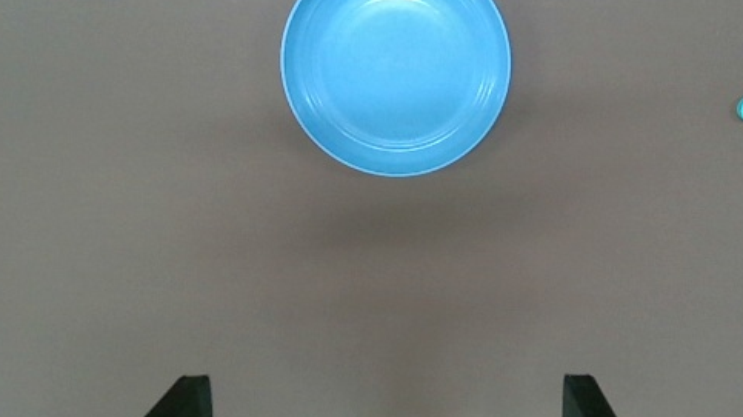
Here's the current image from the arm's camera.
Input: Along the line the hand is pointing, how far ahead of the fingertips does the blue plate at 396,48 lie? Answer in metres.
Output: 0.37 m more.
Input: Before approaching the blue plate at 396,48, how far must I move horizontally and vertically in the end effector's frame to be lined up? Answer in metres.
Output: You'd move 0.02 m left and 0.13 m up.
